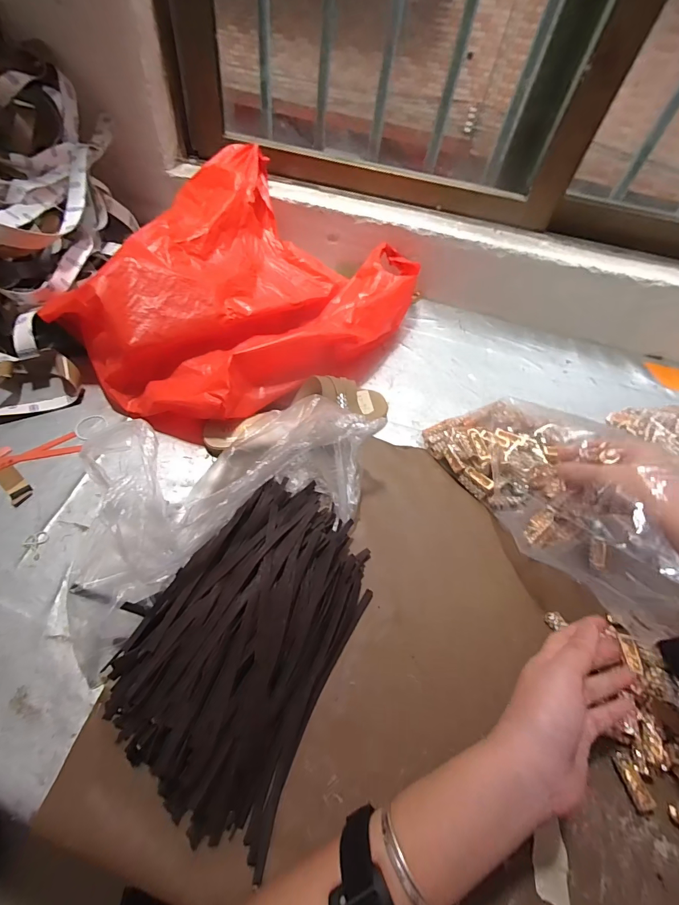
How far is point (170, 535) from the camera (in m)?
0.341
